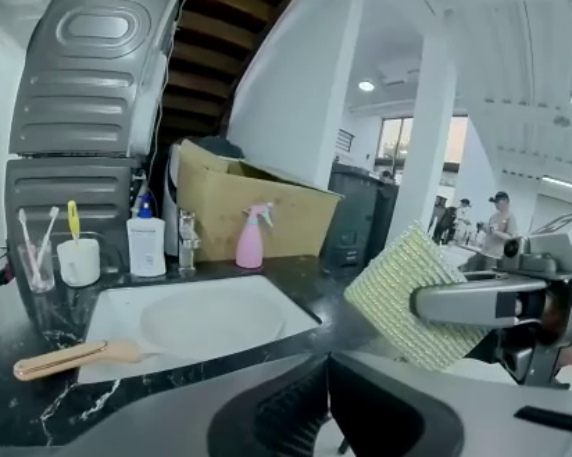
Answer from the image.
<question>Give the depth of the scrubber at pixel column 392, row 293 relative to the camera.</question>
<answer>Close to 15.1 cm.</answer>
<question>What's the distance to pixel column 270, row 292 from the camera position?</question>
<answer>About 56.3 cm from the camera.</answer>
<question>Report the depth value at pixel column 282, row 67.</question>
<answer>It's about 144.6 cm away.</answer>
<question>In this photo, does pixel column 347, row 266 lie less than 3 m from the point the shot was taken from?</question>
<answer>yep</answer>
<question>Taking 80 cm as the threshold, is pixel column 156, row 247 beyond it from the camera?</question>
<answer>nope</answer>
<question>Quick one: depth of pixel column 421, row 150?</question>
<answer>That's 137.6 cm.</answer>
